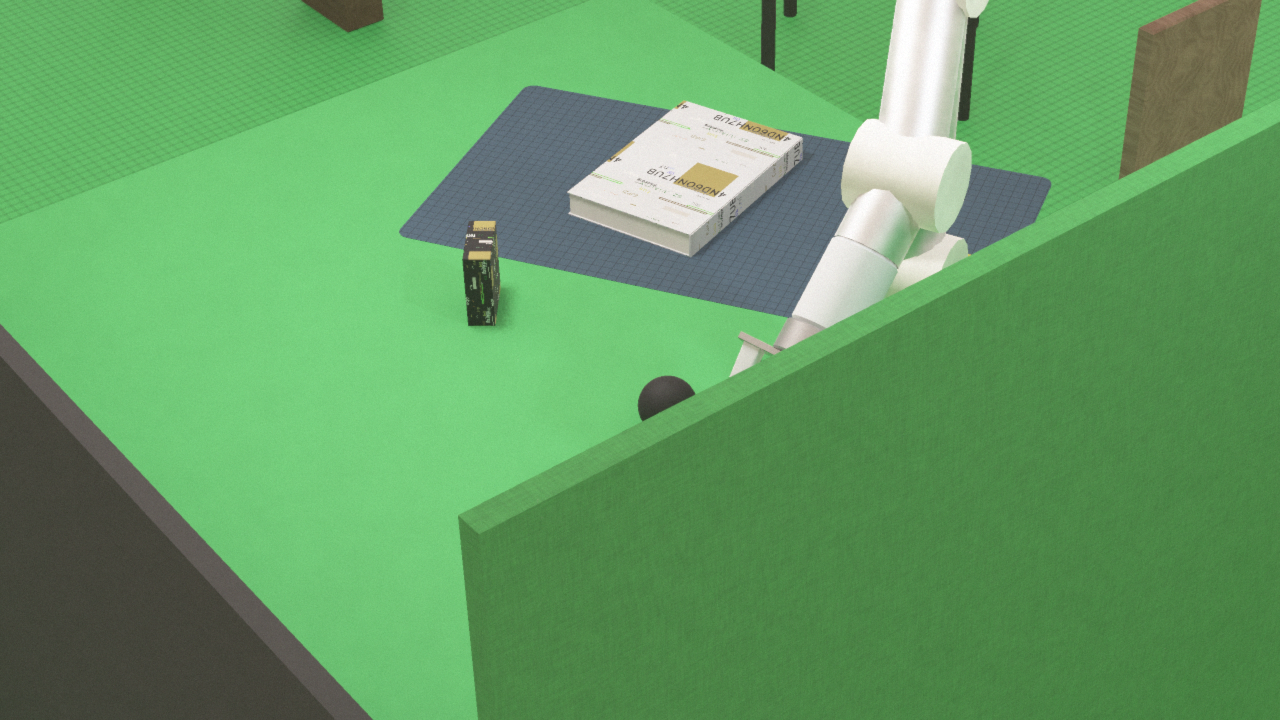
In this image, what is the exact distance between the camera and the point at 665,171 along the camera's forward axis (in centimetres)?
232.0

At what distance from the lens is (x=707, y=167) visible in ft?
7.628

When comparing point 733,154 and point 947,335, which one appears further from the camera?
point 733,154

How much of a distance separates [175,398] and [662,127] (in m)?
0.657

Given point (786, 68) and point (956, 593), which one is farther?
point (786, 68)

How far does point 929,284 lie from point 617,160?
1081mm

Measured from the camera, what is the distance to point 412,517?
1.912 metres

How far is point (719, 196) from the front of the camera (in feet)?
7.470

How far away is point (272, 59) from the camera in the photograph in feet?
14.283

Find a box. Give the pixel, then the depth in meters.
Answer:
[481, 273], 2.106 meters

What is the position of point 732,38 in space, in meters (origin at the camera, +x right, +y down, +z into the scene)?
(0.192, -0.666, 4.380)

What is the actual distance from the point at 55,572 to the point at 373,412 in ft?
1.081

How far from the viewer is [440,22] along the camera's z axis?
446.6 centimetres

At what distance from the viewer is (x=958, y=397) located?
1348 millimetres

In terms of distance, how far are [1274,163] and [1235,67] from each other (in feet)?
7.573

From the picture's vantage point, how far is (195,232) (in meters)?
2.297

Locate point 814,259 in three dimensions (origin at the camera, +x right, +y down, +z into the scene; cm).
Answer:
(18.4, -10.6, 222.7)

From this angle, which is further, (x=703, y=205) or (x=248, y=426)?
(x=703, y=205)
